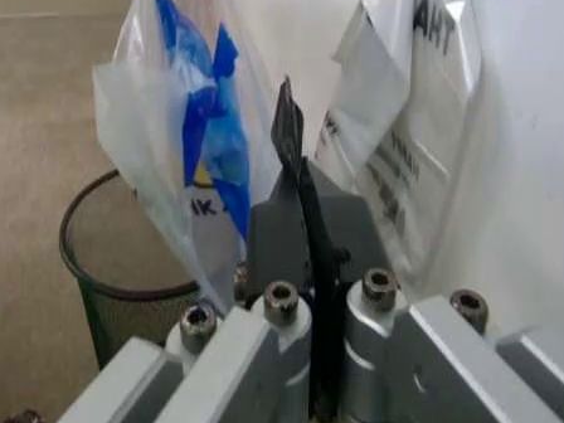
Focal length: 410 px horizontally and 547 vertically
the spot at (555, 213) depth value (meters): 0.39
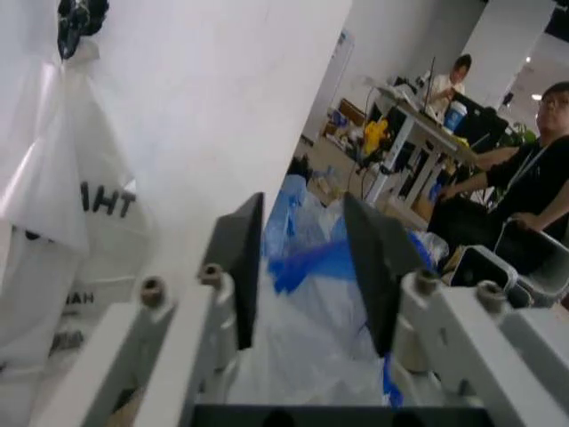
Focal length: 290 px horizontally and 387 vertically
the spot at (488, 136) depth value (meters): 2.80
